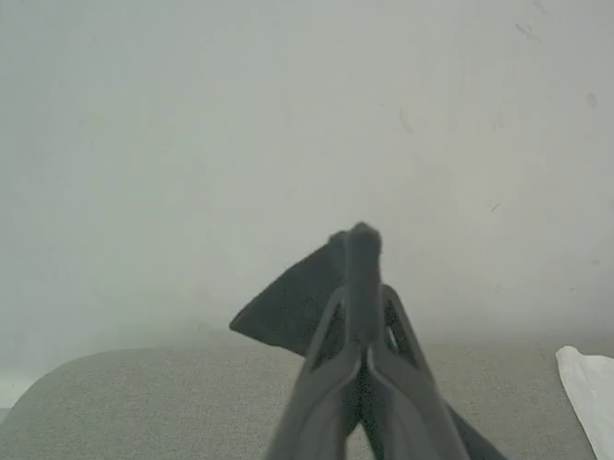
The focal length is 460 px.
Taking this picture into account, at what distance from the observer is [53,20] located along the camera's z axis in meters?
0.47

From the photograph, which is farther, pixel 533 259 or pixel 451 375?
pixel 533 259

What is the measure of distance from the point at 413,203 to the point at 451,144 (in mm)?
84

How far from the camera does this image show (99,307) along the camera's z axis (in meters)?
0.69

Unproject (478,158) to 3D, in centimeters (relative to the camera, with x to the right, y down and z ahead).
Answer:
(18.9, -8.0, 48.4)

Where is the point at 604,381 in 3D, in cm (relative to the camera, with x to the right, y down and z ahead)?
(31.1, 16.1, 43.4)

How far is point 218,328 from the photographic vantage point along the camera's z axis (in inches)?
26.69

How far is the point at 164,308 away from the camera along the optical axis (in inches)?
26.39

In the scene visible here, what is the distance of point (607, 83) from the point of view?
1.376ft

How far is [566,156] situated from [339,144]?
0.25m

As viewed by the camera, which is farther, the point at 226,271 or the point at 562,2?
the point at 226,271

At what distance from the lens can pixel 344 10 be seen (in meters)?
0.42

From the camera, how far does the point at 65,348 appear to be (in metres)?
0.74

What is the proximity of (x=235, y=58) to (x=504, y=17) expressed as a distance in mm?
263

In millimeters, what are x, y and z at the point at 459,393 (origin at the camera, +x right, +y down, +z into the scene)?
(151, 164, 439)

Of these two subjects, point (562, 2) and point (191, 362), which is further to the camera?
point (191, 362)

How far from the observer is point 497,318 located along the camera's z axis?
60.5cm

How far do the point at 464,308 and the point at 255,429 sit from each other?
324mm

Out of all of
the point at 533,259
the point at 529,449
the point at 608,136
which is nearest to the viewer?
the point at 529,449

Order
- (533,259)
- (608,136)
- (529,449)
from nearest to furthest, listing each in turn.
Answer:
(529,449) → (608,136) → (533,259)

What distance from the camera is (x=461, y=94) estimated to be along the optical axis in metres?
0.45

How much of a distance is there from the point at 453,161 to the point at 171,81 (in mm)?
307

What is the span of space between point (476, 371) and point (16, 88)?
1.867ft
